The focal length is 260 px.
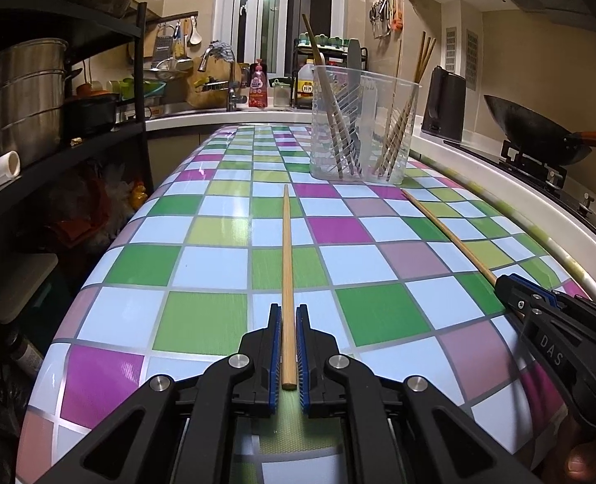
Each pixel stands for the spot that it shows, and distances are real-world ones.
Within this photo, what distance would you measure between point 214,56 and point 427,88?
3.317 feet

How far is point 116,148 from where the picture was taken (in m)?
0.773

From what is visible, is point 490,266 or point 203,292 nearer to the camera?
point 203,292

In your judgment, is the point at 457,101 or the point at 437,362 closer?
the point at 437,362

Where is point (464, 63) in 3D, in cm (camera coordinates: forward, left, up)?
(73.0, -73.8, 78.8)

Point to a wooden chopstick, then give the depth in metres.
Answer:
(288, 268), 0.169 metres

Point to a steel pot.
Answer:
(20,99)

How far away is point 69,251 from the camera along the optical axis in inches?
18.71

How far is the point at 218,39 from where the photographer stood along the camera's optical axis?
111.0 cm

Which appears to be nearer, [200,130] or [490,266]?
[490,266]

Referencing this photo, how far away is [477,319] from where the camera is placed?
134mm

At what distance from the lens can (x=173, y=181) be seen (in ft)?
0.981

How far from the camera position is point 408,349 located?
0.385 ft

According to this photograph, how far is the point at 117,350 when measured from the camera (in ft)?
0.317

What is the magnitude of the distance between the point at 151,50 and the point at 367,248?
1.636 metres

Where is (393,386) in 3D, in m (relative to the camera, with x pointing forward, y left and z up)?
(0.065, -0.030, -0.044)

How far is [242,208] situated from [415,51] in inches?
45.96

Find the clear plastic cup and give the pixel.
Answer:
(361, 124)

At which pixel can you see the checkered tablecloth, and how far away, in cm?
[206,268], 16.1 cm

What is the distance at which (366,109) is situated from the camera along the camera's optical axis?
29.5 cm

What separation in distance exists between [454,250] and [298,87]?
4.056 ft
